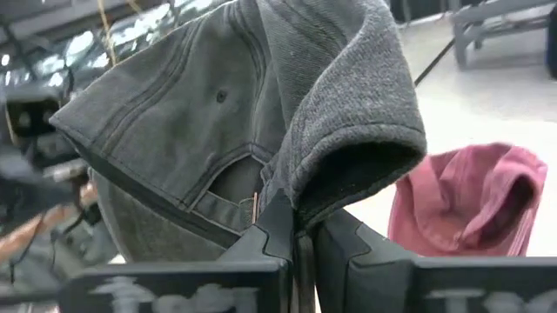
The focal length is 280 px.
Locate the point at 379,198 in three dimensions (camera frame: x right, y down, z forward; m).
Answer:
(0.149, 0.062, 0.409)

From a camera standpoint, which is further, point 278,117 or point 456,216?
point 456,216

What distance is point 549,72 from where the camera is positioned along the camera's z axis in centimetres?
207.6

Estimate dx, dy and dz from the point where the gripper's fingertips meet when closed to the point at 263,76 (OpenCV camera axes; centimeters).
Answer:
(-1.8, -6.3, 5.0)

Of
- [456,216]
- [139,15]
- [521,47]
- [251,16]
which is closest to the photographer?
[251,16]

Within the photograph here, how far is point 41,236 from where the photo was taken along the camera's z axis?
1.375 metres

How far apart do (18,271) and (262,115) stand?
1843 millimetres

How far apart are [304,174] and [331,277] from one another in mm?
30

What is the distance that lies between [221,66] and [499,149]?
1.188ft

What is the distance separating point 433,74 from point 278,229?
336.5 centimetres

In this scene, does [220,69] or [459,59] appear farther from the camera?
[459,59]

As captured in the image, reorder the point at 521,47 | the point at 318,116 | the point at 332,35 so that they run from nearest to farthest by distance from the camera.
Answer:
1. the point at 318,116
2. the point at 332,35
3. the point at 521,47

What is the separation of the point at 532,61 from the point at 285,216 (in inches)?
124.75

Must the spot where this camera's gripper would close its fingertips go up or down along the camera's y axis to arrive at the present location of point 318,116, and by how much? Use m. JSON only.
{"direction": "up", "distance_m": 0.030}

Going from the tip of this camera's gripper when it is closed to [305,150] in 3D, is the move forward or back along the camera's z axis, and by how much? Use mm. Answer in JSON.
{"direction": "back", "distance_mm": 22}

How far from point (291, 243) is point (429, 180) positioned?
0.377m

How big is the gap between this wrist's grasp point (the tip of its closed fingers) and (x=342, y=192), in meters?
0.026

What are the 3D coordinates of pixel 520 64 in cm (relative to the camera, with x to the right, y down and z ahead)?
(203.6, -76.6, 234.6)

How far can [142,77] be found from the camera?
0.166 metres

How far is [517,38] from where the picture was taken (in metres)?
2.730

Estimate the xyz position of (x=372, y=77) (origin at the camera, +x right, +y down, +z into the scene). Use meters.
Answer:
(0.027, -0.022, 0.079)

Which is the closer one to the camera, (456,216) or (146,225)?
(146,225)

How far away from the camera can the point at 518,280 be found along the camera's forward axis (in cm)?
3.5

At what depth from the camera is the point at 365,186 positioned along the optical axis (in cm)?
8.3

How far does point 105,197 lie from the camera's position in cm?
16.0

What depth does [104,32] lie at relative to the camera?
149.24 inches

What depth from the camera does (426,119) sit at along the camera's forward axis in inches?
89.47
